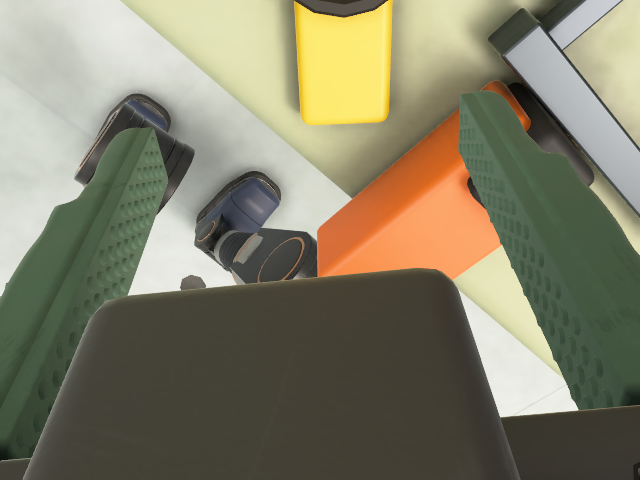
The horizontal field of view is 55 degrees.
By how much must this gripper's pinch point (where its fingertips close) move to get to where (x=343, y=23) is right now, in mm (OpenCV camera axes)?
(15, -82, 144)

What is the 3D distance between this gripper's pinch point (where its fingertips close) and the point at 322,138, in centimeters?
20.3

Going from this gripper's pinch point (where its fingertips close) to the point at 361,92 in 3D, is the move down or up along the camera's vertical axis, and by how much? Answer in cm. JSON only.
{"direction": "up", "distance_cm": 5.2}

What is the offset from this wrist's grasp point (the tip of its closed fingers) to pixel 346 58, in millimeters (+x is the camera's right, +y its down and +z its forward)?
(17, -68, 154)

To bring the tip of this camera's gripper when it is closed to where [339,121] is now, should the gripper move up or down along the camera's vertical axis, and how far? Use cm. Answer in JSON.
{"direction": "up", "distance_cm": 3.9}

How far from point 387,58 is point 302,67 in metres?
0.045

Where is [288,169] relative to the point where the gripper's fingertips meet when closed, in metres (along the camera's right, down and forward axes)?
(-0.060, -0.113, 1.048)

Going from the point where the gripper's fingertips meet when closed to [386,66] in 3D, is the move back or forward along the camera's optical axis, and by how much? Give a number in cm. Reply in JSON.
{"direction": "forward", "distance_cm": 15.8}

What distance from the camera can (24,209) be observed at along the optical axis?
1253 millimetres

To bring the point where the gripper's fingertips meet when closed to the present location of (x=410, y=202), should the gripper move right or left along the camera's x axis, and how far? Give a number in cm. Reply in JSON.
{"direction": "right", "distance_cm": 5.2}

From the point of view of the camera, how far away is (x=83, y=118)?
44.95 inches

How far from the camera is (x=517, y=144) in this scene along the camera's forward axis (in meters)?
0.132

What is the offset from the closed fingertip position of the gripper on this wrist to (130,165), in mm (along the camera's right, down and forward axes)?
(-42, 10, -21)

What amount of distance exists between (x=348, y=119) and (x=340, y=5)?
2.48 inches

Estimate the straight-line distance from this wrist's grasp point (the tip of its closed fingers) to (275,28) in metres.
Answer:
0.185

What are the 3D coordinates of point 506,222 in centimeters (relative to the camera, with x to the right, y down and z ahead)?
(3.9, -0.4, 12.6)

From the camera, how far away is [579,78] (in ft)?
1.041

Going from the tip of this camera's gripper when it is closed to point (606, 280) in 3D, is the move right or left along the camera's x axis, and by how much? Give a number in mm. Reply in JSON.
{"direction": "right", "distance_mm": 47}

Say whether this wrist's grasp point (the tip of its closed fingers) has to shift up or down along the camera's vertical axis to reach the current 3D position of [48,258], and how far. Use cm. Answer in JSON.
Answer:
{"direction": "down", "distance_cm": 3.1}

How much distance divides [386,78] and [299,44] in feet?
0.164
